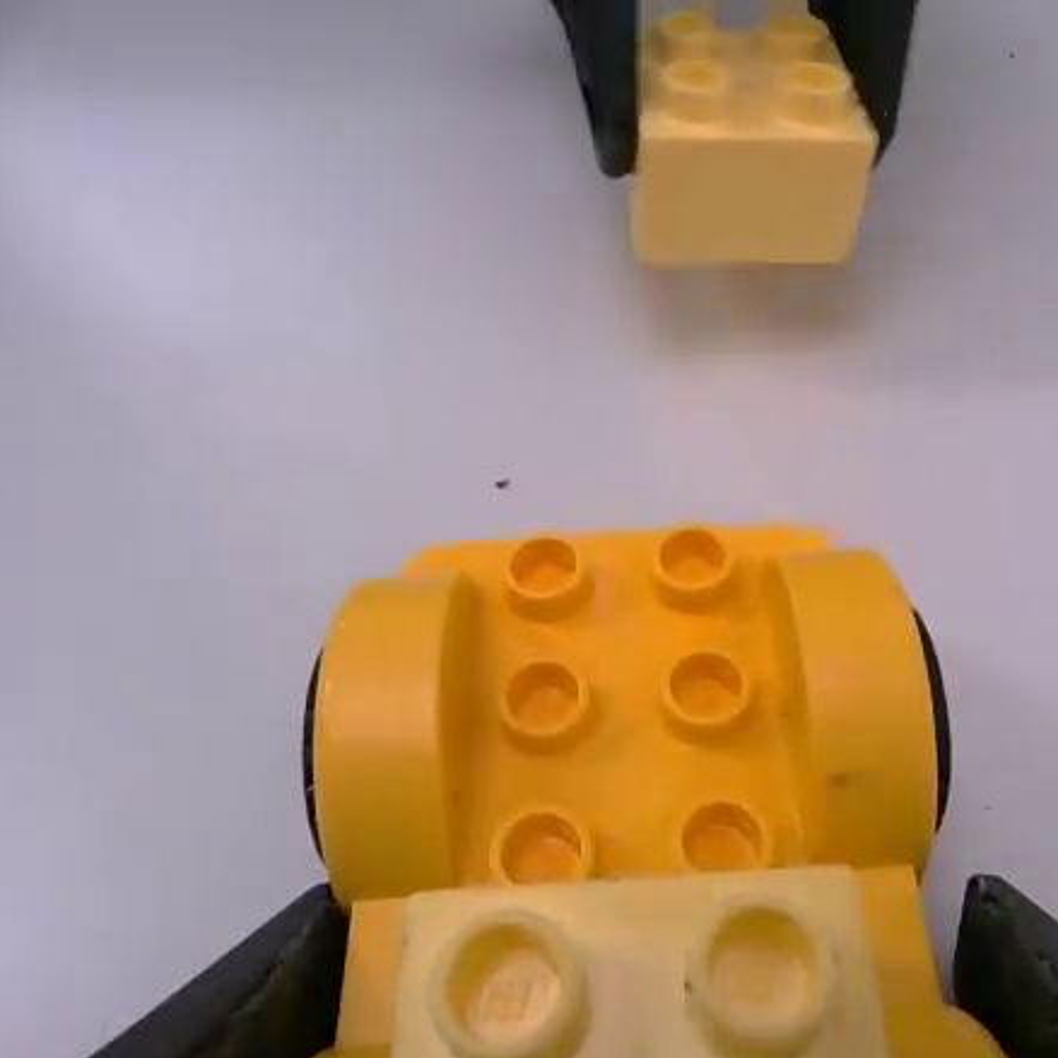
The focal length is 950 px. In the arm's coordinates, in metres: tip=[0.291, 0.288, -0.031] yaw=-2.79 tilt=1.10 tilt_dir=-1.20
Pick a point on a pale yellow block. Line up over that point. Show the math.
Pale yellow block: pixel (753, 201)
Where the gripper would land: (663, 935)
Offset right in the image ≈ 0.015 m
Offset up in the image ≈ 0.095 m
Image right, in the arm's axes = (cos(yaw), sin(yaw)) = (cos(-2.79), sin(-2.79)) = (-0.939, -0.344)
Image up, in the arm's axes = (-sin(yaw), cos(yaw)) = (0.344, -0.939)
Move = offset right × image right + offset up × image up = 0.015 × (-0.939, -0.344) + 0.095 × (0.344, -0.939) = (0.019, -0.094) m
Target = tip + move = (0.291, 0.288) + (0.019, -0.094) = (0.310, 0.194) m
Distance to move = √(0.019² + (-0.094)²) = 0.096 m
Lined up already (within 0.02 m)? 0.096 ≥ 0.02, so no
